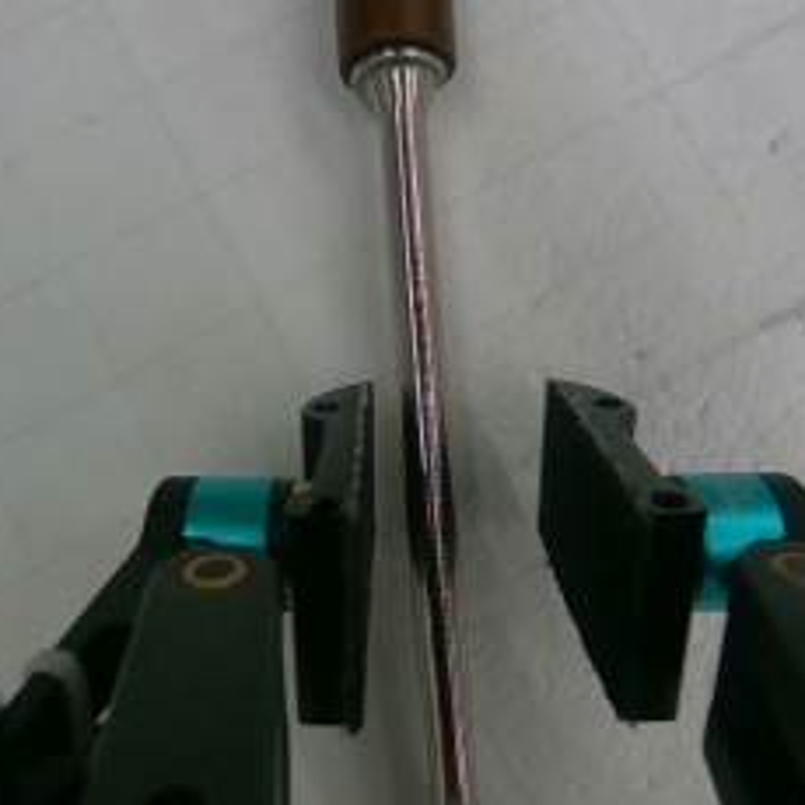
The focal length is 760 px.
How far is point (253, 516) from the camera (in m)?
0.077
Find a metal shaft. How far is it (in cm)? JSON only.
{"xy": [400, 78], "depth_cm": 11.1}
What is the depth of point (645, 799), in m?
0.108
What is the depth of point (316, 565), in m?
0.069
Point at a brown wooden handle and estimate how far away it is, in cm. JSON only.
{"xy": [362, 36], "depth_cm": 10.9}
